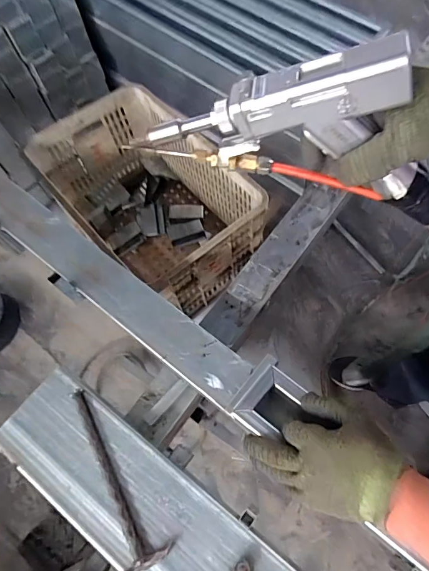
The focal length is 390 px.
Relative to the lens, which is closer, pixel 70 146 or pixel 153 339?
pixel 153 339

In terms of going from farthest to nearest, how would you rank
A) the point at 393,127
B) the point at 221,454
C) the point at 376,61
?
the point at 221,454 → the point at 393,127 → the point at 376,61

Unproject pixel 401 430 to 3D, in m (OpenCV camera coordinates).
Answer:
(0.623, 0.481, 1.209)

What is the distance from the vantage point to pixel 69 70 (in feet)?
4.445

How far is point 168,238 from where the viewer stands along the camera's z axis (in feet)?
3.764

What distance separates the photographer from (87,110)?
3.313 ft

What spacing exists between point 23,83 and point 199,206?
662 millimetres

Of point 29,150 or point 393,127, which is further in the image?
point 29,150

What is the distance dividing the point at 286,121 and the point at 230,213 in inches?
30.19

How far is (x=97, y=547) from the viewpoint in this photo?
559 mm

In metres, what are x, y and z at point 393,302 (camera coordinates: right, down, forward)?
(0.661, 0.063, 1.358)

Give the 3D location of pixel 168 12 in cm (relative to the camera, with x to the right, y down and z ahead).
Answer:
(-12.3, -78.1, 117.2)

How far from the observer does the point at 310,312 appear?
137.6cm

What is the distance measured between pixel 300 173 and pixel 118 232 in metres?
0.888

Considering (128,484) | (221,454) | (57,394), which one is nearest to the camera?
(128,484)

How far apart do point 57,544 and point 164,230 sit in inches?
30.92

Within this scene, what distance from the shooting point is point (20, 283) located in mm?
1579

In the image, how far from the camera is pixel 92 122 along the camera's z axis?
3.427 ft

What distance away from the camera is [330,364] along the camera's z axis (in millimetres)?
1283

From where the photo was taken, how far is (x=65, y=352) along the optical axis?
140.2 centimetres

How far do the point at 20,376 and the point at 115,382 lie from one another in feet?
1.101

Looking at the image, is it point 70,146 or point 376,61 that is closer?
point 376,61

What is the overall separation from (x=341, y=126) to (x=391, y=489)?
33.7 centimetres
